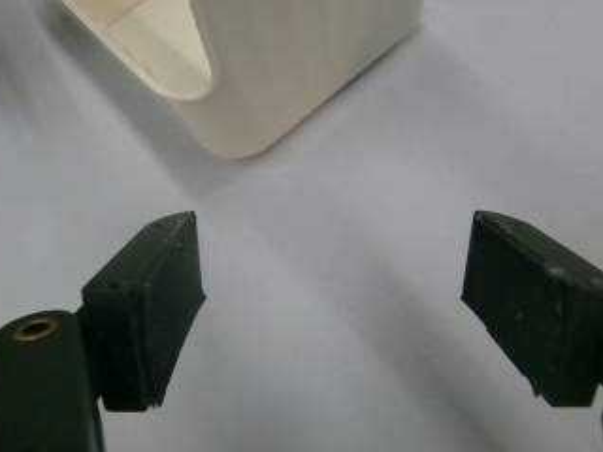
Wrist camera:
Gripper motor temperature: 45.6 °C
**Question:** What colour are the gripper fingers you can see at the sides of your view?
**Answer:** The gripper fingers are black.

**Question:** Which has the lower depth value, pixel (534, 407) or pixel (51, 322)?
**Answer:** Pixel (51, 322).

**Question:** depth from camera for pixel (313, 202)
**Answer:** ~17.1 centimetres.

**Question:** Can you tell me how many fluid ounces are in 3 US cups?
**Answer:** There are 24 US fluid ounces in 3 US cups.

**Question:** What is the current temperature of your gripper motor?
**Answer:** My gripper motor is at 45.6 °C.

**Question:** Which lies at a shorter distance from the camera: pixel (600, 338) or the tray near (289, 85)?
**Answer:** Pixel (600, 338).

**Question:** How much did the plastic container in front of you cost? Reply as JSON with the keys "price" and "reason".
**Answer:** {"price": null, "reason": "The price can't be told from the photo."}

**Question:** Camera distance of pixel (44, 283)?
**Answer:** ~18.3 centimetres.

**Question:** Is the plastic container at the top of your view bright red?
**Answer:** No, the plastic container at the top is cream or off-white, not bright red.

